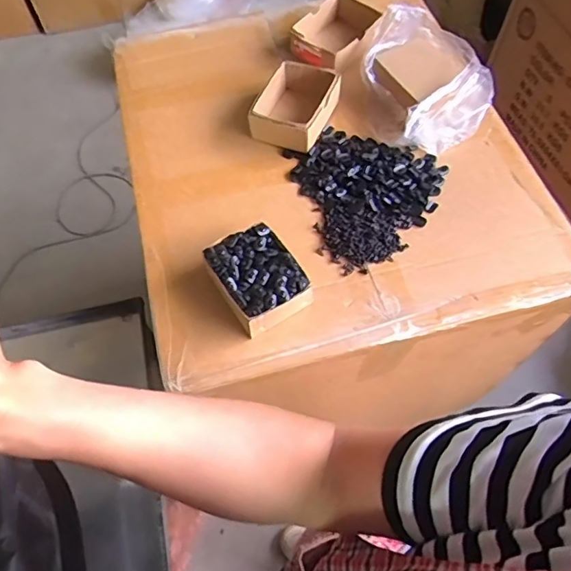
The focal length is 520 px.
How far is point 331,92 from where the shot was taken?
82.4cm

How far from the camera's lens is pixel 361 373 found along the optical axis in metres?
0.730

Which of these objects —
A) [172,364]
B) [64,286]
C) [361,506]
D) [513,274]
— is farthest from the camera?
[64,286]

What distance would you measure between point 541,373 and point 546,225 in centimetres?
109.7

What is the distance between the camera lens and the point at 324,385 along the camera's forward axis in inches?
28.65

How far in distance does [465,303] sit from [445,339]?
56 millimetres

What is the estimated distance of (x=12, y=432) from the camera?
10.41 inches

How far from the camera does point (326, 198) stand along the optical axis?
77.8 cm

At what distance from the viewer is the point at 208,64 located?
0.880 metres

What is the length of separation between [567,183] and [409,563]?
5.825ft

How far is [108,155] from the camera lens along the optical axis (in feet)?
6.196

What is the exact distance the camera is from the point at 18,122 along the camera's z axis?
204.0cm

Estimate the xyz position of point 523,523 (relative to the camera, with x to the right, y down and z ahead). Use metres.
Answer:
(0.109, 0.109, 0.246)

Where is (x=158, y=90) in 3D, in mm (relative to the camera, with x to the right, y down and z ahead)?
(-216, -330, 858)

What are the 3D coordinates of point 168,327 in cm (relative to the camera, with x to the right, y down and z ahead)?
(-15.5, 5.5, 67.4)

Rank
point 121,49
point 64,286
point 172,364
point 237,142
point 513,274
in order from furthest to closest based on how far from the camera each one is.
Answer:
point 64,286, point 121,49, point 237,142, point 513,274, point 172,364

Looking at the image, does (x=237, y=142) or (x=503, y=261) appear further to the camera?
(x=237, y=142)

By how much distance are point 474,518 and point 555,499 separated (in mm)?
43

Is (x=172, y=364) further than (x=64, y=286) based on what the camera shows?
No

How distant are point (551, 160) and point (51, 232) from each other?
5.688ft

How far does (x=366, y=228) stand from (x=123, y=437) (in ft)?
1.711

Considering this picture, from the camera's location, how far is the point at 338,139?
0.831 metres

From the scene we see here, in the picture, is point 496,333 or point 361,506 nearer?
point 361,506
